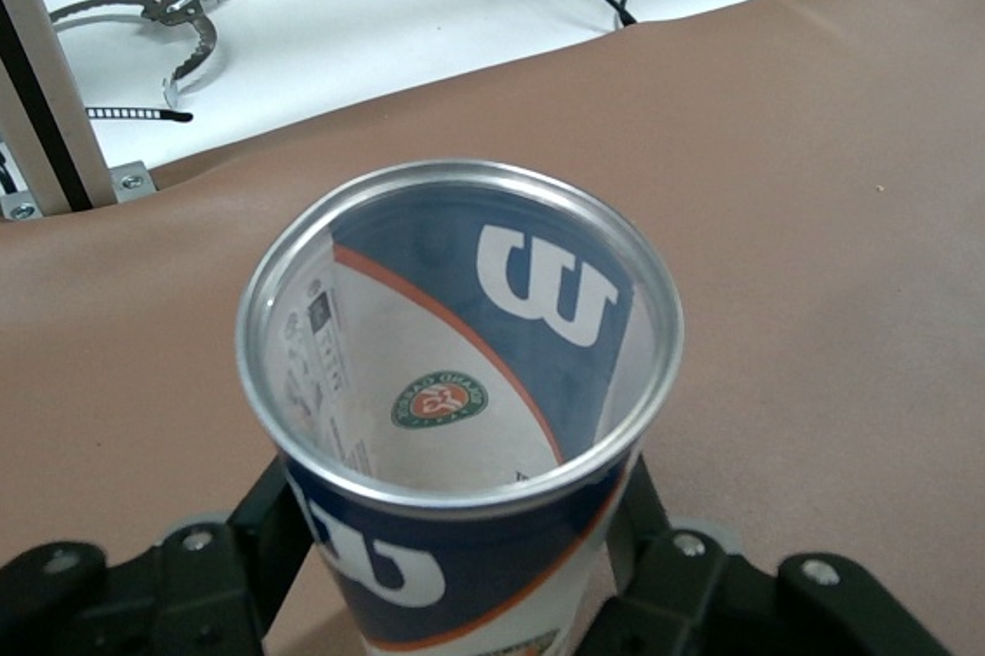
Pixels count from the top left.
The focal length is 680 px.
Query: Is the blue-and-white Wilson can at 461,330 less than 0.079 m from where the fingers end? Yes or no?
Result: yes
